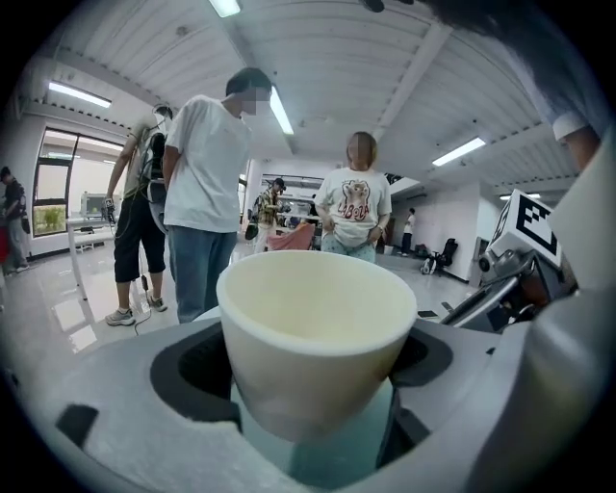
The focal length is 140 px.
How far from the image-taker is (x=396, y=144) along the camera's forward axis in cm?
236.0

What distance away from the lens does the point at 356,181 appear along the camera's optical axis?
0.825 m

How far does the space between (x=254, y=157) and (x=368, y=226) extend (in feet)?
14.109

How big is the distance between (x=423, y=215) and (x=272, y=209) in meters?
4.924

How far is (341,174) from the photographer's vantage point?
2.856ft

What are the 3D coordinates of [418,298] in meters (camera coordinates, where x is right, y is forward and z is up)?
(1.844, 2.019, -0.882)

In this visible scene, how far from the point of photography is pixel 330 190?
89.1 cm

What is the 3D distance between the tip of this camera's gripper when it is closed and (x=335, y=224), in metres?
0.849

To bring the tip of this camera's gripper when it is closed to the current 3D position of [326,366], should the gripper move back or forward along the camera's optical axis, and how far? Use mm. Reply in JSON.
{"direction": "back", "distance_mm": 66}

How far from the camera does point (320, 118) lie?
211.5cm

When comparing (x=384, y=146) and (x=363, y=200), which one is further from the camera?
(x=384, y=146)

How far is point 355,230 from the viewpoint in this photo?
0.873 metres

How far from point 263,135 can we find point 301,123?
1.193 meters

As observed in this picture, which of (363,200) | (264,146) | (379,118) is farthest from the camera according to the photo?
(264,146)

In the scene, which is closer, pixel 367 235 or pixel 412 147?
pixel 367 235

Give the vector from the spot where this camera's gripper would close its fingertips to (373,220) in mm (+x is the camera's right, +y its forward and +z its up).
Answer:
(399, 738, 205)

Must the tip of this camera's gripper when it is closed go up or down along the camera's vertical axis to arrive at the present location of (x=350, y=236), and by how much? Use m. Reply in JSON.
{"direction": "up", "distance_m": 0.111}

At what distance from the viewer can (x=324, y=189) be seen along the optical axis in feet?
3.030

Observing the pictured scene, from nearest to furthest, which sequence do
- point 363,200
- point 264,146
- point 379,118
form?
1. point 363,200
2. point 379,118
3. point 264,146

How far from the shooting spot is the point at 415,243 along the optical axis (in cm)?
455.0

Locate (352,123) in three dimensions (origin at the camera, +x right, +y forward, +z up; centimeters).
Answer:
(80.4, 210.6, 219.6)

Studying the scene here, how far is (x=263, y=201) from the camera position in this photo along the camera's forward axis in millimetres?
2263

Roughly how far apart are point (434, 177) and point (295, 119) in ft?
12.167

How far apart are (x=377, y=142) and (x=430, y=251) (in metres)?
3.733

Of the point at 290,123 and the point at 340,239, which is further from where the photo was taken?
the point at 290,123

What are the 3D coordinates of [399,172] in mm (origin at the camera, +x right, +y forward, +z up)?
(2412, 3218, 1912)

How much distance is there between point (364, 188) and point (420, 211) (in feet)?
16.787
